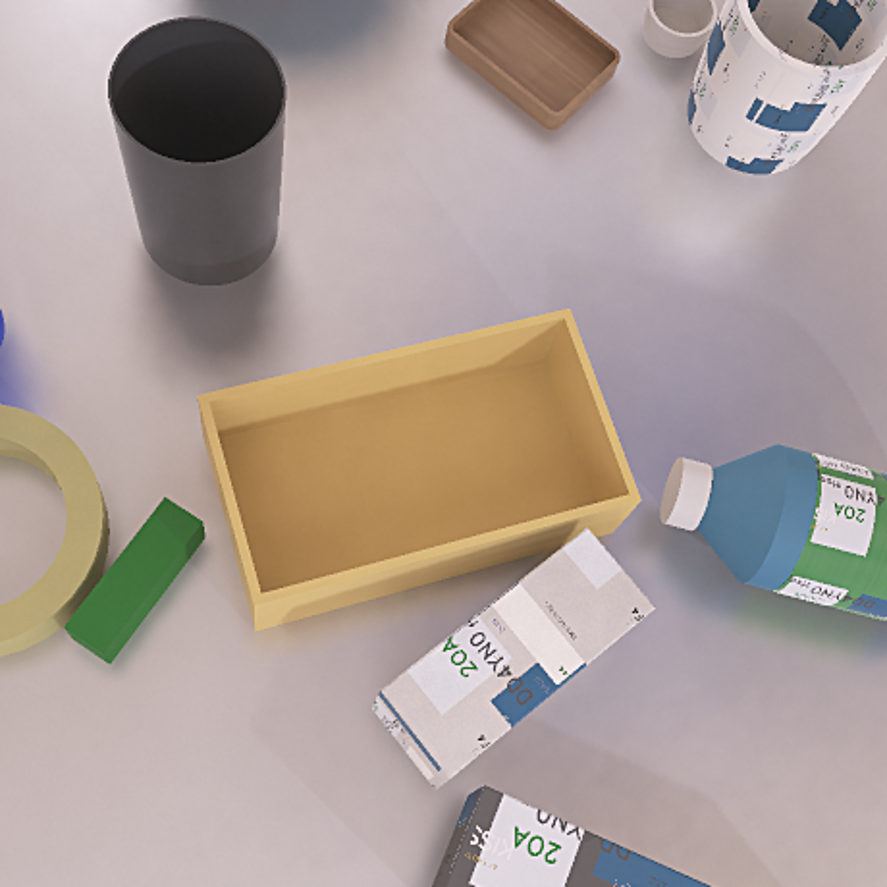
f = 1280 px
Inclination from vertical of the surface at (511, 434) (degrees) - 90 degrees
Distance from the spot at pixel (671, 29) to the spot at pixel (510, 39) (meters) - 0.089 meters
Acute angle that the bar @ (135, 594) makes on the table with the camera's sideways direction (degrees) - 58 degrees
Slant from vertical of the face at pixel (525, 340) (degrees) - 0 degrees
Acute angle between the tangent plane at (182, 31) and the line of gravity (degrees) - 1 degree
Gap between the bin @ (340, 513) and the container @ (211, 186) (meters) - 0.070 meters
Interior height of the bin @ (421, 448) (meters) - 0.044 meters
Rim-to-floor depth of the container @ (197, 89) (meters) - 0.101 meters
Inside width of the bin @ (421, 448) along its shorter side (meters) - 0.085 meters
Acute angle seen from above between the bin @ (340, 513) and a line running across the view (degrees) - 17 degrees
